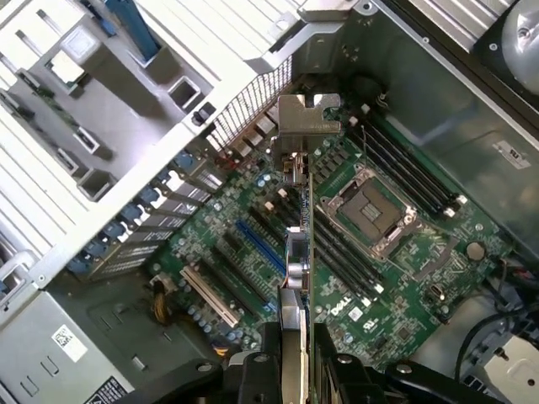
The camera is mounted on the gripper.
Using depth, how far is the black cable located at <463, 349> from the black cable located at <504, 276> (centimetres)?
Straight line: 8.6 cm.
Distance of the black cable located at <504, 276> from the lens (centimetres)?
Its depth is about 33.5 cm.
